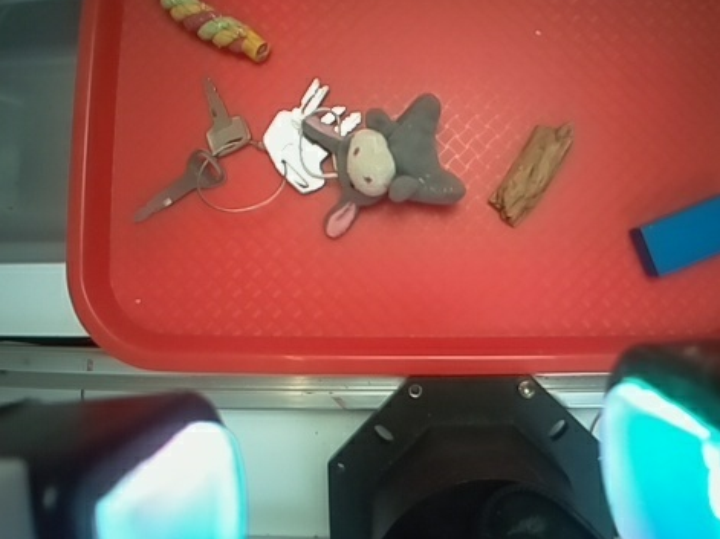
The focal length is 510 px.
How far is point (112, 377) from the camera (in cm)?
28.4
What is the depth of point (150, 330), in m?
0.278
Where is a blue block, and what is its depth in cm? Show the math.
Location: (690, 235)
Opposite edges: (681, 210), (703, 262)
Size in pixels = √((703 - 681)² + (262 - 210)²) = 56 px
Physical size ≈ 3.2 cm
Depth = focal length × physical size / size in pixels = 510 × 3.2 / 56 = 29.1 cm
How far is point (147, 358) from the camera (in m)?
0.266
